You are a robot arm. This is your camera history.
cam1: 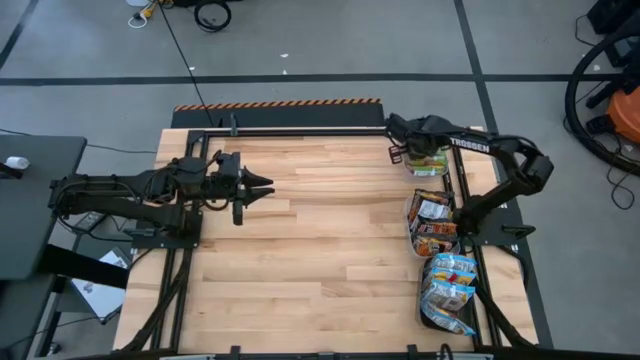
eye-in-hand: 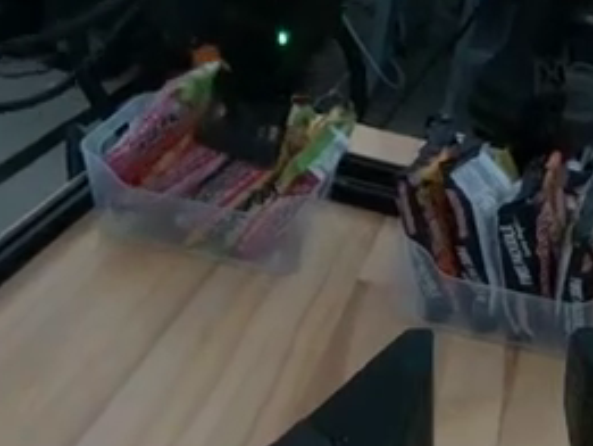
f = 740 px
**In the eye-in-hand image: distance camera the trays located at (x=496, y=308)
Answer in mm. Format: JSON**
{"estimate_mm": 566}

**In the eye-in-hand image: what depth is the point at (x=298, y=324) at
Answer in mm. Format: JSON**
{"estimate_mm": 586}

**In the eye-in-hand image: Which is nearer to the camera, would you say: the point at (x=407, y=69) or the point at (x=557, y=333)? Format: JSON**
{"estimate": "point at (x=557, y=333)"}

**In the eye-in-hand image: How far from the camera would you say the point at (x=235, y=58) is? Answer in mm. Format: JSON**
{"estimate_mm": 505}

